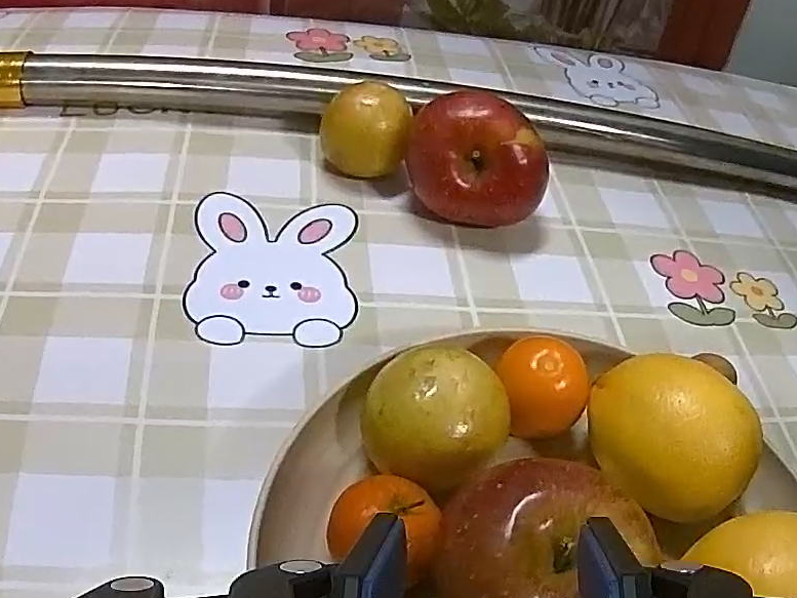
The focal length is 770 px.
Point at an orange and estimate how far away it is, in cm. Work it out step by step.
Position in the image: (545, 376)
Opposite edges: (533, 336), (556, 434)
Span in the image = √((556 − 533)² + (434 − 336)²) = 101 px
Real span ≈ 3.2 cm
Depth = focal length × real span / span in the image = 770 × 3.2 / 101 = 24.4 cm
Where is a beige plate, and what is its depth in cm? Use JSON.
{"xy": [323, 455], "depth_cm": 23.5}
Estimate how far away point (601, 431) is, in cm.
23.2
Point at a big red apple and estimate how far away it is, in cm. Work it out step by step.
Position in the image: (477, 164)
Opposite edges: (406, 157), (547, 157)
Span in the image = 547 − 406 = 141 px
Real span ≈ 6.3 cm
Depth = focal length × real span / span in the image = 770 × 6.3 / 141 = 34.4 cm
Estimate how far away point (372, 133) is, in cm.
34.5
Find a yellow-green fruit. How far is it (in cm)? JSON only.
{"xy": [676, 433], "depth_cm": 22.3}
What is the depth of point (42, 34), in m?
0.409
